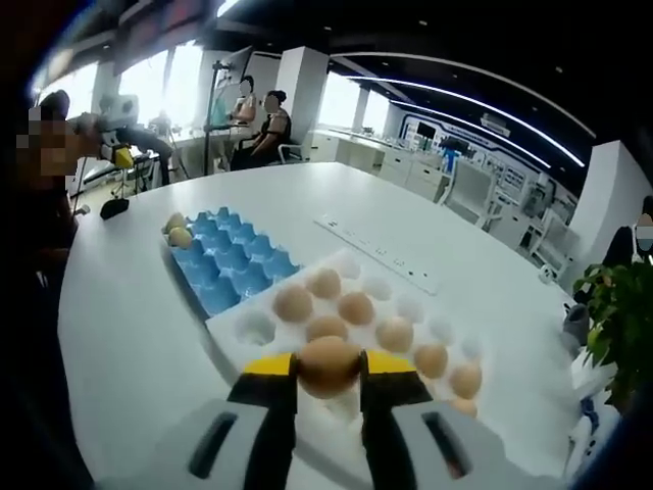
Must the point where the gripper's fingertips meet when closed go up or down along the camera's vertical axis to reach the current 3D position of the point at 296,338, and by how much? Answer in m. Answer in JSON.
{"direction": "down", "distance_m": 0.030}

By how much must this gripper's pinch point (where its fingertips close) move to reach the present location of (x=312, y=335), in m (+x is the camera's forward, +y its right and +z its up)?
(0.070, -0.027, -0.027)

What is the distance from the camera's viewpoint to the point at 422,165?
2.189 m

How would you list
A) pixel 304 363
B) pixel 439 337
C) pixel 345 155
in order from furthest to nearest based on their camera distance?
pixel 345 155 → pixel 439 337 → pixel 304 363

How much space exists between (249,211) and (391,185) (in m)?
0.680

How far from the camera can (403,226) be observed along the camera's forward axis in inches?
21.51

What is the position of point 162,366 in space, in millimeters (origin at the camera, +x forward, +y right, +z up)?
(147, -174, -122)

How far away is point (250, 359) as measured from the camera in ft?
0.545

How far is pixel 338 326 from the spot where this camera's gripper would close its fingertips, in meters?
0.080

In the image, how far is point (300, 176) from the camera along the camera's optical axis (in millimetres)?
750

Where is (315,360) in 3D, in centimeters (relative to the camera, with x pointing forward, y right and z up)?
(9.9, -0.7, -5.6)

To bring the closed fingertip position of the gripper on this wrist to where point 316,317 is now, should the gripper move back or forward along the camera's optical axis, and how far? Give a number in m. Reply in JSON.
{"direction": "forward", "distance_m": 0.088}

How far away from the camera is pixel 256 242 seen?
0.318 metres

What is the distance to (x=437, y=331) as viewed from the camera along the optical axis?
22.6 centimetres

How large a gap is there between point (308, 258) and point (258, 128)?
235.3cm

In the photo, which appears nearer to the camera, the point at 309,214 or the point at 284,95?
the point at 309,214

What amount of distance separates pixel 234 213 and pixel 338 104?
19.759 ft

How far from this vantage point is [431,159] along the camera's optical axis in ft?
7.181

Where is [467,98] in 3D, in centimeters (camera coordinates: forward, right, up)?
(314.6, 314.7, 345.7)

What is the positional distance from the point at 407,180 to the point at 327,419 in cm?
262.8

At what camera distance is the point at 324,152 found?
3080mm

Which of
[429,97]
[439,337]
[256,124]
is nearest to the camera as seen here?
[439,337]

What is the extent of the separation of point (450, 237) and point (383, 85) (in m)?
6.686

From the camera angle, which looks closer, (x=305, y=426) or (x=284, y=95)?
(x=305, y=426)

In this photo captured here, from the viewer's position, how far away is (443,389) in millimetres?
157

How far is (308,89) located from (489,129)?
541.4 cm

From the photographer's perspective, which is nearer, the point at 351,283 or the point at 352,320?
the point at 352,320
